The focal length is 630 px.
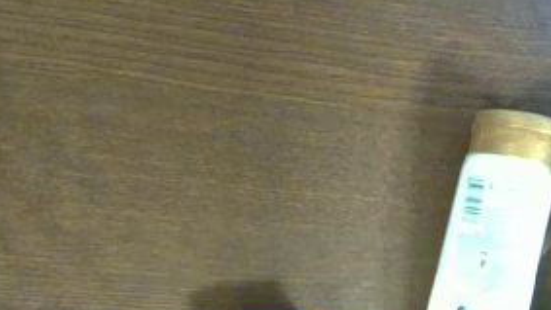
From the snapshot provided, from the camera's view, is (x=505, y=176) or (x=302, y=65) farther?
(x=302, y=65)

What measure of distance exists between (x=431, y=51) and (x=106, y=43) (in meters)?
0.198

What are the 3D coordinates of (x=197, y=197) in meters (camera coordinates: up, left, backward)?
(-0.024, 0.045, -0.368)

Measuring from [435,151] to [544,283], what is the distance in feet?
0.337

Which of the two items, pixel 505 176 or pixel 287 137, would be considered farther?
pixel 287 137

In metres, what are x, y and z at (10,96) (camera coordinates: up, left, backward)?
(0.034, 0.152, -0.354)

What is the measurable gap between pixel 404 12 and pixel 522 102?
0.304 feet

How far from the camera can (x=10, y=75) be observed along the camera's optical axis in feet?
1.162

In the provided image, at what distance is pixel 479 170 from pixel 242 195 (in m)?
0.134

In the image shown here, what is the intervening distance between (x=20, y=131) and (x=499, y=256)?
0.889 feet

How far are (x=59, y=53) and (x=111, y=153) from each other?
0.066 m

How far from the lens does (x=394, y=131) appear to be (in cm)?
38.6

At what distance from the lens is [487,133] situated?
361 mm

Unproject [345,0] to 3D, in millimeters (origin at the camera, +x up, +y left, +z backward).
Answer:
(95, -43, -385)

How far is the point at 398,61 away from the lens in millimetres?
388

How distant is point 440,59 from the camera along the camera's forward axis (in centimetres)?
39.2

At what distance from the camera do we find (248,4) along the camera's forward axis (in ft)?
1.232

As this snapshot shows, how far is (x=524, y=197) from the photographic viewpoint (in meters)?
0.345

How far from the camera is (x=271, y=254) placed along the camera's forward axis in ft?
1.222

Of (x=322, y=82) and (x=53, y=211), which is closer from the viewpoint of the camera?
(x=53, y=211)

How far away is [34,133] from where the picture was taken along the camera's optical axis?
355 millimetres
